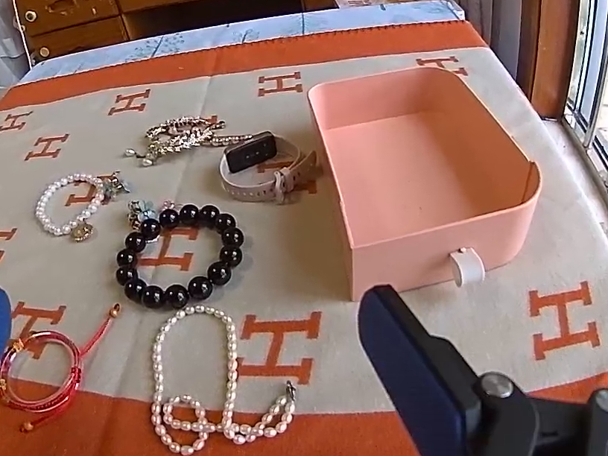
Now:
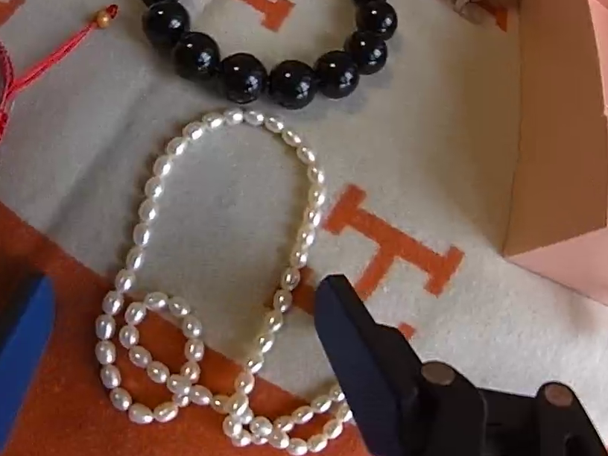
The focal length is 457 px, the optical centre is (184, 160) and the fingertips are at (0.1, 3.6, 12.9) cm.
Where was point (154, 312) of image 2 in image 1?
[176, 405]
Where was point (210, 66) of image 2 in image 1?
[161, 298]
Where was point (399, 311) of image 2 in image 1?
[297, 355]
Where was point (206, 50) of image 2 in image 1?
[156, 292]
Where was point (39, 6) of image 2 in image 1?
[74, 308]
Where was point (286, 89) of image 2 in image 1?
[198, 291]
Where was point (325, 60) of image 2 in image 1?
[211, 269]
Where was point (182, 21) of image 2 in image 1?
[141, 285]
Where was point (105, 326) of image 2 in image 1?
[156, 419]
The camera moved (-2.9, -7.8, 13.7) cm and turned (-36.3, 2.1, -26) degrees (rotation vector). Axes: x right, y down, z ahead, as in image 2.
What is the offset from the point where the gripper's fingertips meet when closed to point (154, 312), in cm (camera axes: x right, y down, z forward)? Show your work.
Same point in image 1: (176, 405)
Lens distortion: too large to triangulate
Estimated depth: about 12.0 cm
Right of the camera: about -0.8 cm
Down from the camera: about 4.2 cm
From the fingertips = (right, down, depth) - fingertips = (-0.8, 4.2, 12.0) - (0.1, 3.6, 12.9) = (-0.9, 0.6, -0.9) cm
Between the fingers? yes
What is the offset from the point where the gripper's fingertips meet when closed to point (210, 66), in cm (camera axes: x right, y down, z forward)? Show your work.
Same point in image 1: (161, 298)
Lens distortion: too large to triangulate
Estimated depth: about 13.4 cm
Right of the camera = (x - centre x) * depth / focal length = (210 - 184) * 13.4 / 457 = 0.8 cm
Down from the camera = (y - centre y) * depth / focal length = (66 - 160) * 13.4 / 457 = -2.8 cm
From the fingertips = (right, down, depth) - fingertips = (0.8, -2.8, 13.4) - (0.1, 3.6, 12.9) = (0.7, -6.4, 0.5) cm
Between the fingers? no
